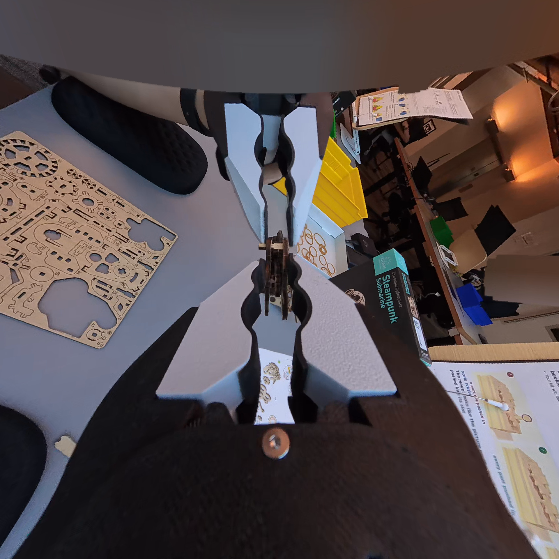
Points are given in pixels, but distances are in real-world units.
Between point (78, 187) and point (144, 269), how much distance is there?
112 mm

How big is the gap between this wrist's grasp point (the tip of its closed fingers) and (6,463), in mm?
224

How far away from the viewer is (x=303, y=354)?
7.4 centimetres

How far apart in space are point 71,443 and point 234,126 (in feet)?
0.899

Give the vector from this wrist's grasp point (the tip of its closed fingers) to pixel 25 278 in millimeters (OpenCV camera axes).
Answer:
(-222, 12, 53)

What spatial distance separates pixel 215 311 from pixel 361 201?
62.7 centimetres

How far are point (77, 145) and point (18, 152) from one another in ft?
0.190

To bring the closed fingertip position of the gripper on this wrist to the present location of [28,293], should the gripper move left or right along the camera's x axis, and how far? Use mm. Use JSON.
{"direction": "left", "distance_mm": 217}

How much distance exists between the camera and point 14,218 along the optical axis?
0.216 m

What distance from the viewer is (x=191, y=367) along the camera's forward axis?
71 millimetres

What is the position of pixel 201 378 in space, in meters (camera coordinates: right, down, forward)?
(-0.022, 0.028, 0.067)

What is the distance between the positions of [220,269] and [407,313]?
282 millimetres

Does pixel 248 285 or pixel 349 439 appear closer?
pixel 349 439

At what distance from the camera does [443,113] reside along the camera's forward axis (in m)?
0.947

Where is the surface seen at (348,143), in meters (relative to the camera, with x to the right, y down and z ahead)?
(0.350, -0.692, 1.192)

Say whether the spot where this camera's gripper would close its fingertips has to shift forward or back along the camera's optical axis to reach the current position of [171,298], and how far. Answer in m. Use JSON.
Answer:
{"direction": "forward", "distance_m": 0.135}

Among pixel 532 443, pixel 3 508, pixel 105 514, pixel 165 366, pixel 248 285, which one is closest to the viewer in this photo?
pixel 105 514

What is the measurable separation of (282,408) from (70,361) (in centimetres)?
25.3

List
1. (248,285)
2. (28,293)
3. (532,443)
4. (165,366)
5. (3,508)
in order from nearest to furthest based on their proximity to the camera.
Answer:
(165,366) < (248,285) < (3,508) < (28,293) < (532,443)

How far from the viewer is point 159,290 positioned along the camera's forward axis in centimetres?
28.2

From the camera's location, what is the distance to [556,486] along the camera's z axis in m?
0.259

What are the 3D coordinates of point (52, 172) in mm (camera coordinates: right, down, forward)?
(-242, -114, 250)

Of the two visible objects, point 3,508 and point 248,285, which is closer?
point 248,285

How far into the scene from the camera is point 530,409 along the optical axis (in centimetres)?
30.1

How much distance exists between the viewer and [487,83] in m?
4.784

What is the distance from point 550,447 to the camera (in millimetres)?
276

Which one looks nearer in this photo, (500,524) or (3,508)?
(500,524)
